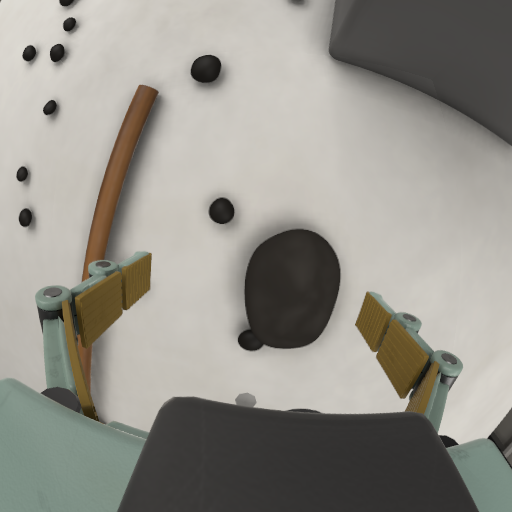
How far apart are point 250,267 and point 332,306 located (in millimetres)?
130

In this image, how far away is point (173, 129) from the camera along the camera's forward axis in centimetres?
32.2

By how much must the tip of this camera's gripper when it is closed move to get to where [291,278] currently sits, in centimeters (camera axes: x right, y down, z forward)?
(4.3, 0.0, 11.7)

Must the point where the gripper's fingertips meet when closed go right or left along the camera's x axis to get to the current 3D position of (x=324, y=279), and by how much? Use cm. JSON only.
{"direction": "right", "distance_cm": 8.9}

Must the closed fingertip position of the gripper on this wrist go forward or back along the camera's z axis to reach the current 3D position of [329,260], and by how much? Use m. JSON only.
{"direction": "forward", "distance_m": 0.137}

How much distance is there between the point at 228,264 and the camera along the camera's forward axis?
37.2 cm

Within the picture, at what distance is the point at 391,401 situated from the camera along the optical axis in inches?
17.54

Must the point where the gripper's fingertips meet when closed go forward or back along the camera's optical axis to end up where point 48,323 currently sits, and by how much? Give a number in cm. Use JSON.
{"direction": "back", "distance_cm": 10.9}

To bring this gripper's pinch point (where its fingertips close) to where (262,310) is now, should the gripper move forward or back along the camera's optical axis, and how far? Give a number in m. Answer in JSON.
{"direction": "forward", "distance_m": 0.132}

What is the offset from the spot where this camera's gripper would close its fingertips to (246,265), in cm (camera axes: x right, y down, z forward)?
(-1.5, -1.5, 16.8)

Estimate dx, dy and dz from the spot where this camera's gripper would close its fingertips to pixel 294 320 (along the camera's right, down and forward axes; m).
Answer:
(0.050, 0.057, 0.131)

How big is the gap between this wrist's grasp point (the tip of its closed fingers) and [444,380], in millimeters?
147

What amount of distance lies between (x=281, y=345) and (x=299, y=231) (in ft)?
0.534

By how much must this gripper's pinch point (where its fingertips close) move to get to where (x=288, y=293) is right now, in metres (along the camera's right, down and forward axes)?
(0.040, 0.019, 0.120)

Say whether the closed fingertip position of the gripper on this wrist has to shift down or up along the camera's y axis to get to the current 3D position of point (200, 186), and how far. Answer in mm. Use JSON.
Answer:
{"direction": "up", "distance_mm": 123}

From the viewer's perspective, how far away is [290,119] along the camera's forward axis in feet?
1.031

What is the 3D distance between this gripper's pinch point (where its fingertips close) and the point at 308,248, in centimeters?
14.2

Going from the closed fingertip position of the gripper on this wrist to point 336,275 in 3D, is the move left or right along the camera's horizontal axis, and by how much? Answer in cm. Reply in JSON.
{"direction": "right", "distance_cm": 11.0}

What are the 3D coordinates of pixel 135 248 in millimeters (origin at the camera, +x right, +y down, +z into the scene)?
(-184, -11, 370)

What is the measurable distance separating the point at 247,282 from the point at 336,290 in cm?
12.6
